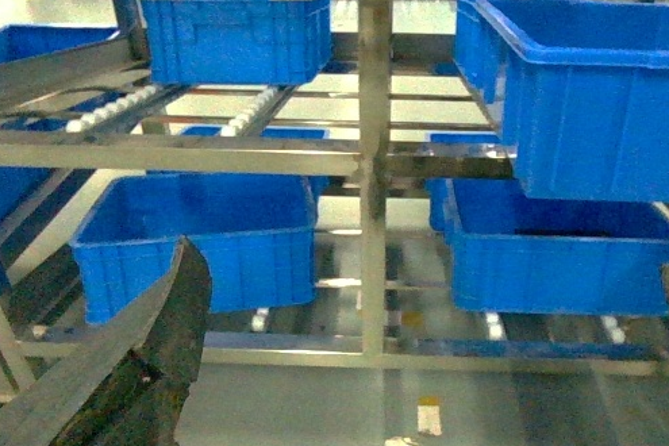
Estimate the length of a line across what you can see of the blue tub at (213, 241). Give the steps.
Actual span ≈ 41.3 cm
Edge pixels: (74, 254), (312, 232)
Apparent span = √((312 − 74)² + (254 − 232)²) = 239 px
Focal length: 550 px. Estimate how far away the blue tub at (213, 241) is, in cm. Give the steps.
Distance = focal length × actual span ÷ apparent span = 550 × 41.3 ÷ 239 = 95.0 cm
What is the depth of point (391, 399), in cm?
120.0
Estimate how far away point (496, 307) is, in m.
1.067
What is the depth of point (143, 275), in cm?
98.0
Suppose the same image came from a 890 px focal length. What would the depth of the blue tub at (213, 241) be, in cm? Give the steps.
Distance = focal length × actual span ÷ apparent span = 890 × 41.3 ÷ 239 = 153.8 cm
